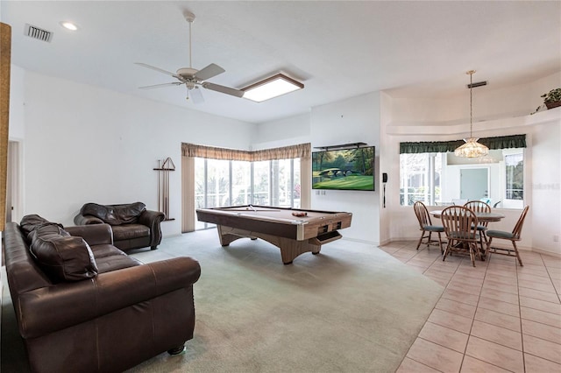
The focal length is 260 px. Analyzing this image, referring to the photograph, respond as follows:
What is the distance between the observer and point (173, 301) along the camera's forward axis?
1932 millimetres

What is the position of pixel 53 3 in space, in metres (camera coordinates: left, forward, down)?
(2.37, 2.74, -1.92)

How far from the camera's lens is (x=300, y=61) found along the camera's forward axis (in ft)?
13.3

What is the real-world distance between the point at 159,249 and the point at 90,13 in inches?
150

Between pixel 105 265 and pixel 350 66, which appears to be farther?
pixel 350 66

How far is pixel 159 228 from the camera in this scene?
16.9ft

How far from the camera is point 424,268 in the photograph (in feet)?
13.0

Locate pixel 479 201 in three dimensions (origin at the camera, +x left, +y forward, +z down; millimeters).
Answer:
(-3809, 5012, 293)

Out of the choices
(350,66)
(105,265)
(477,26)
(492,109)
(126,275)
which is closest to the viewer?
(126,275)

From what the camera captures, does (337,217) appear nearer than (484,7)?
No

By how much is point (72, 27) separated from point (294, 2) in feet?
8.82

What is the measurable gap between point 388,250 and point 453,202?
209 centimetres

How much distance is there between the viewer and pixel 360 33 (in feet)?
10.8

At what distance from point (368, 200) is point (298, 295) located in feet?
10.4

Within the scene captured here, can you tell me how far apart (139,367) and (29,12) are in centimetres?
379

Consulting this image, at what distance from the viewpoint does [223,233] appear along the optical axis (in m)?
5.24

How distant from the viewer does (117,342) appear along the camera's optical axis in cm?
168

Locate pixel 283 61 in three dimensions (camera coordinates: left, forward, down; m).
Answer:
(-0.05, 4.03, -1.92)

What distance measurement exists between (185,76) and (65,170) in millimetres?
3467

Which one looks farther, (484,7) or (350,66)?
(350,66)

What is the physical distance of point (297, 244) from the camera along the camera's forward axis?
163 inches

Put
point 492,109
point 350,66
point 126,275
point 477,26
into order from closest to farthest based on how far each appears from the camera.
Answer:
1. point 126,275
2. point 477,26
3. point 350,66
4. point 492,109

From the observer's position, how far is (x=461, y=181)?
5.88m
